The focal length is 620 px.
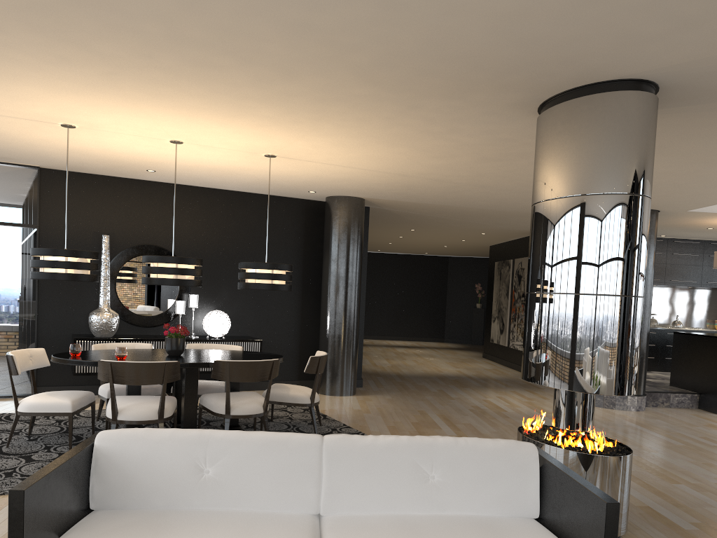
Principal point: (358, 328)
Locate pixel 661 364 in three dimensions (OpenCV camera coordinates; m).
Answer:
(5.70, 0.68, 11.63)

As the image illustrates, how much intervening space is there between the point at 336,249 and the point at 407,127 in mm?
3698

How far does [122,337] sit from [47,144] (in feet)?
7.79

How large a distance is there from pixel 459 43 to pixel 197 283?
335 centimetres

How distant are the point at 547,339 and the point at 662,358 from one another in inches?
352

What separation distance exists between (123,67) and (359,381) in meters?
6.28

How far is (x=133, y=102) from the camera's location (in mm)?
4503

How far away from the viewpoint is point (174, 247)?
8.06m

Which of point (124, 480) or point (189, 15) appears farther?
point (189, 15)

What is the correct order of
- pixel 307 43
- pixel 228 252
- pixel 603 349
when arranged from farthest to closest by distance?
pixel 228 252 > pixel 603 349 > pixel 307 43

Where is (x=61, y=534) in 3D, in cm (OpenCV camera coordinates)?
(-111, 77, 231)

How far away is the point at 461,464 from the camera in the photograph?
2.69 m

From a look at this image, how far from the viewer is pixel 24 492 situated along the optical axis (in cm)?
198

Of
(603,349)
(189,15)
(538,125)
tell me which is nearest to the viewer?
(189,15)

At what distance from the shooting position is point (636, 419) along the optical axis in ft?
25.8

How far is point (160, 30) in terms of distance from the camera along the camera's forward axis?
126 inches

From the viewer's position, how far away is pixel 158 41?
3.35 meters

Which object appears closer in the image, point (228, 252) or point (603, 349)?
point (603, 349)

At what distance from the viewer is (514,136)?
495 centimetres

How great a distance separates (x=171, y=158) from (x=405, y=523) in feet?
16.9

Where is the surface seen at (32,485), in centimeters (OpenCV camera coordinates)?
(-107, 52, 204)

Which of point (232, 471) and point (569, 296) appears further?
point (569, 296)

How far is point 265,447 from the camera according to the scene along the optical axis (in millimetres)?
2636
